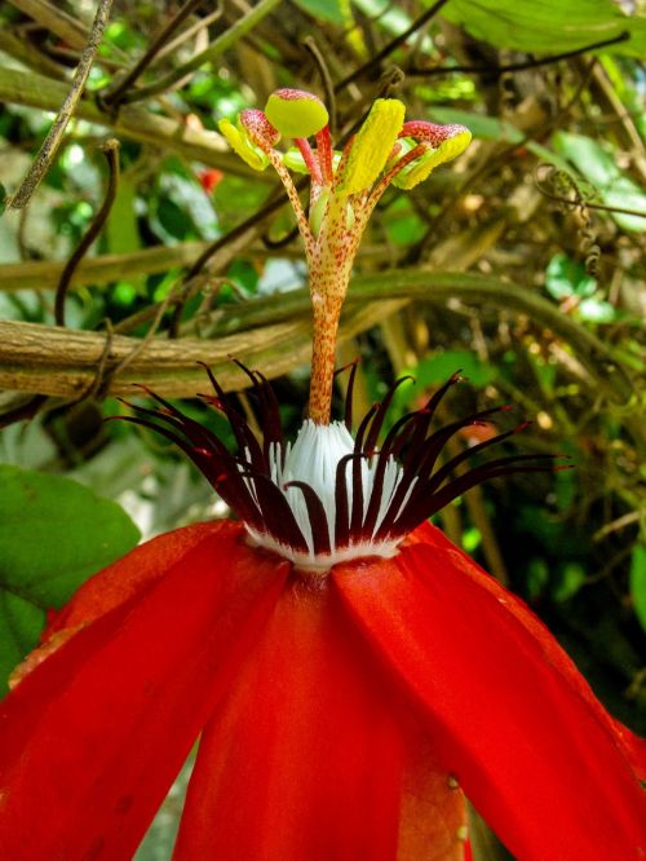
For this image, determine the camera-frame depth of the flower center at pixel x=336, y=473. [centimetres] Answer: ~13 centimetres.
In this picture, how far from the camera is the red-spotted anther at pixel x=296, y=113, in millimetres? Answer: ~116 millimetres.
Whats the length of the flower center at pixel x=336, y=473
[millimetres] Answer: ~41 millimetres.
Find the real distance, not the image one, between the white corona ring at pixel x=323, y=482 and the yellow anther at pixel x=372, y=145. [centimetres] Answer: ~3 centimetres.
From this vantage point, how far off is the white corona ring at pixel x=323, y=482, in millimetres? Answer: ~132 millimetres.
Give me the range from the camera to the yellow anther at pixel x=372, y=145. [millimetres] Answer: ~119 millimetres.
